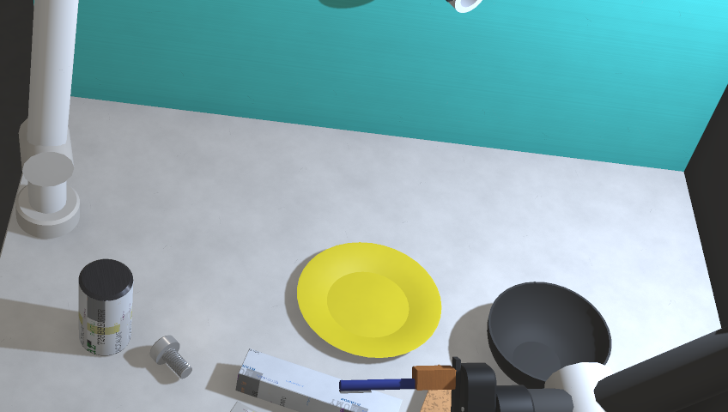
[request] How wide is the can from the gripper's point of view in metres? Leave out the unit.
[reply] 0.06
[request] Set the gripper width for the plate at (369, 299): how wide is it in metres? Leave out the unit.
[reply] 0.20
[request] The can is how far from the camera in metres? Leave out the unit.
[reply] 1.51
